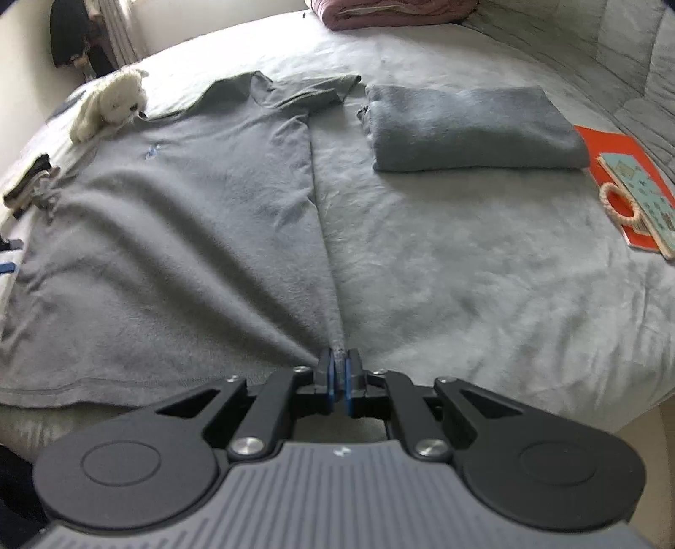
Q1. At which pixel can you see a grey bed, and how far away, in inches? (Use 'missing' if it's out of view.)
A1. (463, 261), 9.0 inches

Q2. How far are the spot at (181, 278) and the spot at (157, 259) from each other? Give it in inches.
A2. ~1.7 inches.

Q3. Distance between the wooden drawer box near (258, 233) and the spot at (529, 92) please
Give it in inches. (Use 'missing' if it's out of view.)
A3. missing

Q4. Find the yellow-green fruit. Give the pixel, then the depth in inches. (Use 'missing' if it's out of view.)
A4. missing

Q5. Where in the image do you see a grey polo shirt, and how far from the camera (in inches)? (Use 'missing' if it's out of view.)
A5. (177, 220), 11.3 inches

Q6. Depth difference? the spot at (190, 80) vs. the spot at (367, 114). Give it in inches.
A6. ~10.7 inches.

